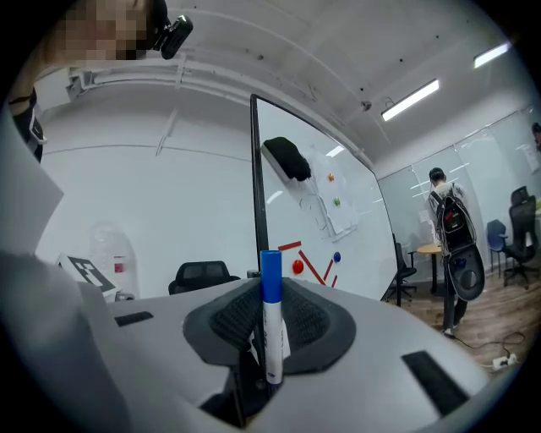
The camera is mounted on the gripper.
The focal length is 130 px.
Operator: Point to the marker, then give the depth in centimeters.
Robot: [272, 326], 9 centimeters
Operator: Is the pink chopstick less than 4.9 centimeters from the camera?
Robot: Not found
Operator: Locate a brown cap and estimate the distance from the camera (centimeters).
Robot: No brown cap in view
